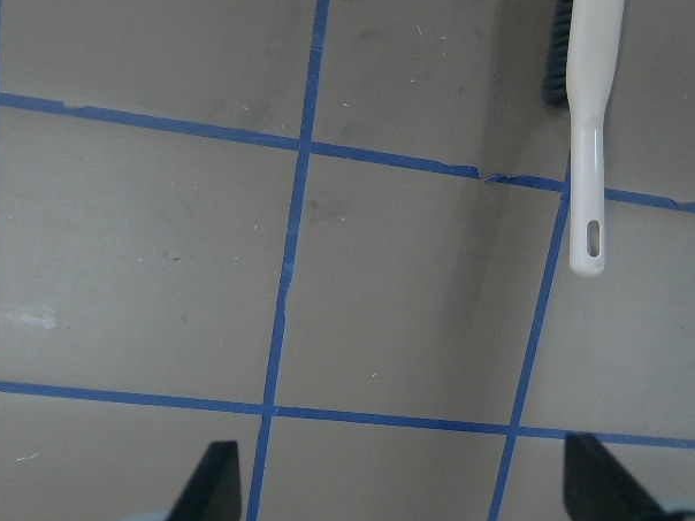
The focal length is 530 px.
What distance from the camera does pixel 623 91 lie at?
0.459 m

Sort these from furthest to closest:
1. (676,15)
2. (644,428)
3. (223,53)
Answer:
(644,428) → (676,15) → (223,53)

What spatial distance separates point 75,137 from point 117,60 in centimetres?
6.9

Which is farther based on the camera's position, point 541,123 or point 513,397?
point 513,397

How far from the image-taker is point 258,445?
494 mm

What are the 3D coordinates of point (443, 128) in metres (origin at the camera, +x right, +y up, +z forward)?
(0.081, 0.112, 0.450)

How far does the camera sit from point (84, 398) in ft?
1.536

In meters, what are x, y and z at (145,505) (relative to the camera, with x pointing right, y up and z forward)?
(-0.186, -0.226, 0.495)

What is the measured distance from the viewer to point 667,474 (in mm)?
548

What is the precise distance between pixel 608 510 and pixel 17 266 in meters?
0.461

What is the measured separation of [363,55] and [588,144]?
7.47 inches

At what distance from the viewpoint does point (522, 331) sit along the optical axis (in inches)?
19.57

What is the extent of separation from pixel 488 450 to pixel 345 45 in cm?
39.5

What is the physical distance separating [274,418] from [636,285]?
1.182 ft

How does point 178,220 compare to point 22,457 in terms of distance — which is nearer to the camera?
point 178,220

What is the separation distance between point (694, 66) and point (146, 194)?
48.3cm

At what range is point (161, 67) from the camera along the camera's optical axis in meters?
0.419

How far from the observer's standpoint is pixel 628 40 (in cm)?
45.0

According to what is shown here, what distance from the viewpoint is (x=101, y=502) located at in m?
0.490

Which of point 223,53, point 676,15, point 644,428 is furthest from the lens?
point 644,428

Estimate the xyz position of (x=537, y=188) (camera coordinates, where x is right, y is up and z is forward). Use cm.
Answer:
(16.8, 6.4, 46.9)

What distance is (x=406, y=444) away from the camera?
1.669 ft

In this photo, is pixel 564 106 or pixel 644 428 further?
pixel 644 428
